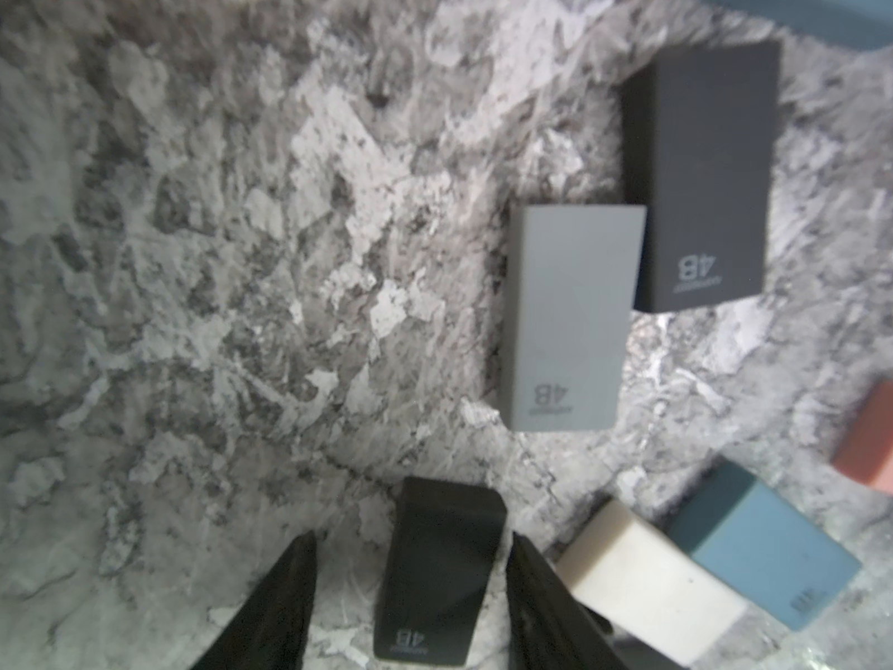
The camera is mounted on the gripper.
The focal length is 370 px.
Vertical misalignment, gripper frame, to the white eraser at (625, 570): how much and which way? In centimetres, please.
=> 0.1 down
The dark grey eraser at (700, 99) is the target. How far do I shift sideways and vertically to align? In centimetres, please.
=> 5.3 right, 9.4 up
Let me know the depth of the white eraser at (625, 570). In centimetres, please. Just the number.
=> 9.3
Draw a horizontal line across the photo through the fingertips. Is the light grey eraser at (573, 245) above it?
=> yes
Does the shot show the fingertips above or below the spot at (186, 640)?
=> above
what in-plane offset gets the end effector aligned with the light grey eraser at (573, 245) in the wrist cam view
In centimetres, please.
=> 3.2 right, 7.1 up
